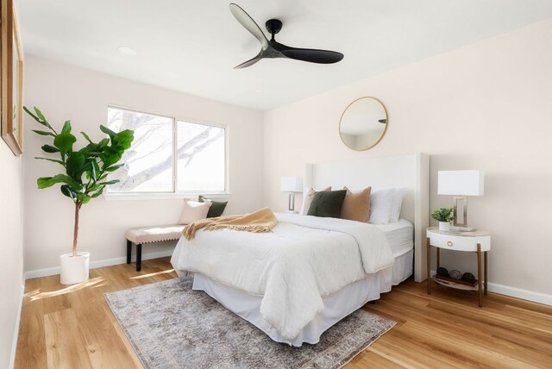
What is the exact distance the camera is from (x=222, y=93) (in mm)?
4445

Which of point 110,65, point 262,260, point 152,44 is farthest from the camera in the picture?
point 110,65

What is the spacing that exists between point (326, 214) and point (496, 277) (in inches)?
70.3

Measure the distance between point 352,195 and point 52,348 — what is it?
2.96 meters

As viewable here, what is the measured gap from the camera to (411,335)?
197cm

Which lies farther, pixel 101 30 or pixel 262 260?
pixel 101 30

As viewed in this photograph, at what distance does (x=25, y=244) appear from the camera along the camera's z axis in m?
3.15

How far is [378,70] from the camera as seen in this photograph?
3553mm

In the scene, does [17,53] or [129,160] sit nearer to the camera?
[17,53]

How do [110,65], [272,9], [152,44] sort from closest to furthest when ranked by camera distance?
[272,9] < [152,44] < [110,65]

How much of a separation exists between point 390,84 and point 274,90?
167 cm

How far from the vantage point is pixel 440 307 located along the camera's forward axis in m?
2.45

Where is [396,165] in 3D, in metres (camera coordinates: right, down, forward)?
(1.49, -0.23, 3.42)

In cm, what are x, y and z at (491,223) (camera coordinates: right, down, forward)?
(219, 40, 281)

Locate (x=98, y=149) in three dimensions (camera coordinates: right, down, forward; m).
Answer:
(-2.08, -0.41, 3.25)

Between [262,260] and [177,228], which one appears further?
[177,228]

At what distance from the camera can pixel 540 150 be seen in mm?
2523

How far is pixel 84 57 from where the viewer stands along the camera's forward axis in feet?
10.6

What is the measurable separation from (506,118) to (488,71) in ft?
1.71

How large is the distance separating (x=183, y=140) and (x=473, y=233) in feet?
13.4

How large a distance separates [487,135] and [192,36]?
10.3 feet

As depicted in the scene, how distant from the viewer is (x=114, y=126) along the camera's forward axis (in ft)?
12.8

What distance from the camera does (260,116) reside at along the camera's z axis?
5527 millimetres
